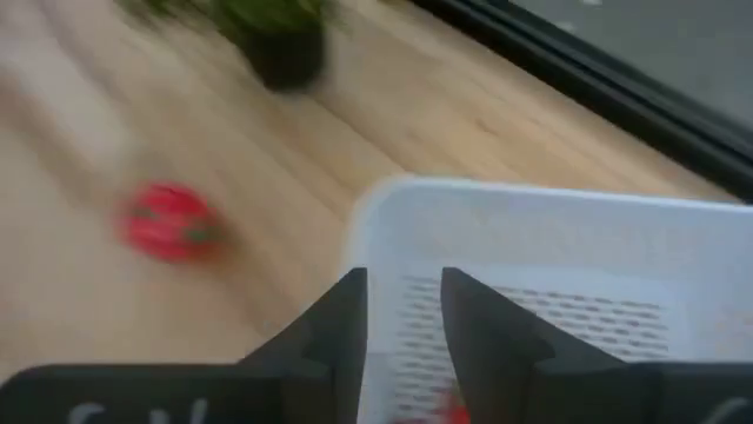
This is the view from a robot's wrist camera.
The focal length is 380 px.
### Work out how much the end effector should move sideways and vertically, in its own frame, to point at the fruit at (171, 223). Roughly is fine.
To line the gripper up with the fruit at (171, 223) in its own frame, it should move 0.13 metres left and 0.03 metres down.

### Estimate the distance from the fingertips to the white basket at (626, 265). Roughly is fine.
0.18 metres from the fingertips.

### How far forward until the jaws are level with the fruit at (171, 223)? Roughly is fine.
The fruit at (171, 223): 0.11 metres.

